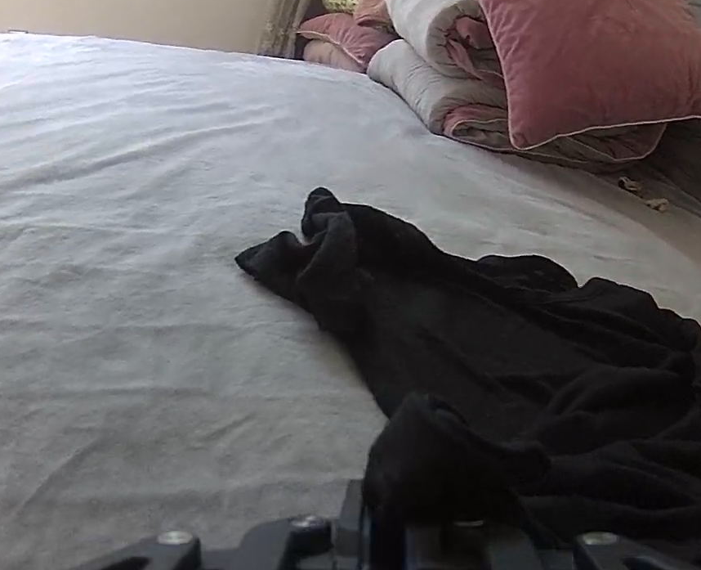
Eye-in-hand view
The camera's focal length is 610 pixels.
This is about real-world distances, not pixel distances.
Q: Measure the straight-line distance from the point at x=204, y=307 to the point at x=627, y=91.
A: 0.769 m
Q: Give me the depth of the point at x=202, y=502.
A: 0.210 m
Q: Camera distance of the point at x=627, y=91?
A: 0.831 m
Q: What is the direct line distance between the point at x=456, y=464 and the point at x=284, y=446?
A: 0.162 m
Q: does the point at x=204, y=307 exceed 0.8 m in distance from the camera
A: No
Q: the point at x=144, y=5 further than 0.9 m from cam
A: Yes
